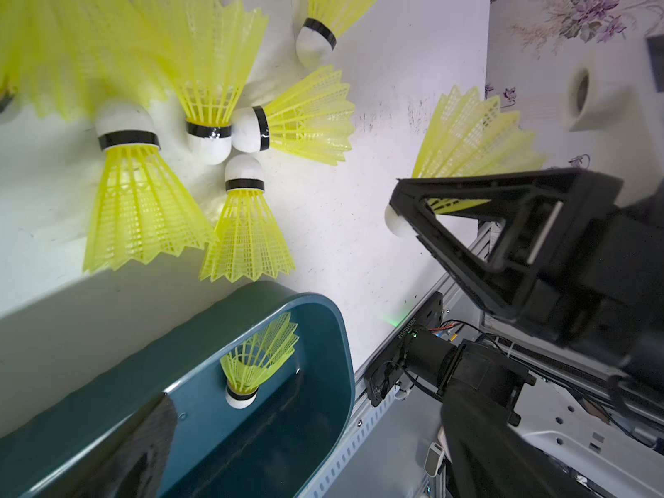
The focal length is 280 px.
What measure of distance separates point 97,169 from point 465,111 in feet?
0.670

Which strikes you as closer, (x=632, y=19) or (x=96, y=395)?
(x=96, y=395)

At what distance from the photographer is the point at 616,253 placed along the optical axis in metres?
0.118

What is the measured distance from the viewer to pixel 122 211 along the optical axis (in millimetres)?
121

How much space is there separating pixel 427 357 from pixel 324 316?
0.840ft

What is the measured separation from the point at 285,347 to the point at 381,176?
201 mm

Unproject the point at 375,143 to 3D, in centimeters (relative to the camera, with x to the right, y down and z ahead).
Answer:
(4.4, -10.3, 29.3)

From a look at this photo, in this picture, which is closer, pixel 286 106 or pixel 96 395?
pixel 96 395

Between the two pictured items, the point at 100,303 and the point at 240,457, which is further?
the point at 240,457

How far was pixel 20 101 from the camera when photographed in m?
0.115

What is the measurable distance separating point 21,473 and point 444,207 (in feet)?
0.783

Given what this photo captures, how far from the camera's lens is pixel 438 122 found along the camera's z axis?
16.9 centimetres

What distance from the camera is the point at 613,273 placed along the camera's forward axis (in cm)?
11.7

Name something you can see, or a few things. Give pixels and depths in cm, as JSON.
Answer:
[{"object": "loose shuttlecocks", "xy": [139, 202], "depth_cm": 12.5}]

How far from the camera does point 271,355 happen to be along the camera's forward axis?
0.193 metres

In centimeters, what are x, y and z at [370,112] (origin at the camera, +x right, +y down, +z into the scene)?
(3.7, -12.7, 27.9)

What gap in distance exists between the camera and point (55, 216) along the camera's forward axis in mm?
132

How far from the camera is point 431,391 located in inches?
18.06
